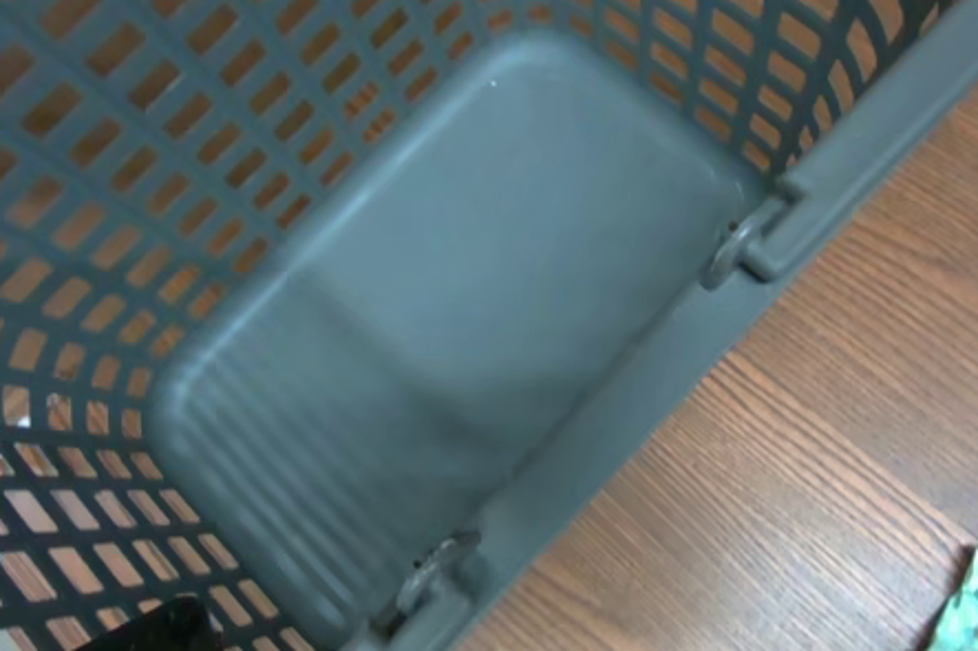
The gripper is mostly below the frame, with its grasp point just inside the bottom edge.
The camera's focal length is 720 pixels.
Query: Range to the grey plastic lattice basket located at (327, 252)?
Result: about 45.0 cm
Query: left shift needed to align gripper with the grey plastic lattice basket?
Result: yes
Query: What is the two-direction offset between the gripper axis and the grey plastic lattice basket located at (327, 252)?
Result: left by 15.5 cm, down by 4.9 cm
